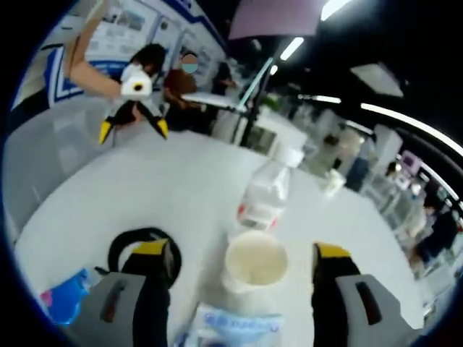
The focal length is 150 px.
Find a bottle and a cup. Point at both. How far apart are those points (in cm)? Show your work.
Bottle: at (262, 205), depth: about 17.4 cm
Cup: at (256, 258), depth: about 14.8 cm
Difference in the image plane: about 5.5 cm
Depth difference = 17.4 - 14.8 = 2.6 cm
Total distance = sqrt(difference in the image plane^2 + depth difference^2) = sqrt(5.5^2 + 2.6^2) = 6.1 cm
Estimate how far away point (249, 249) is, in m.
0.155
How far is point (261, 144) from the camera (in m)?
2.048
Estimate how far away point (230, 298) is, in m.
0.156
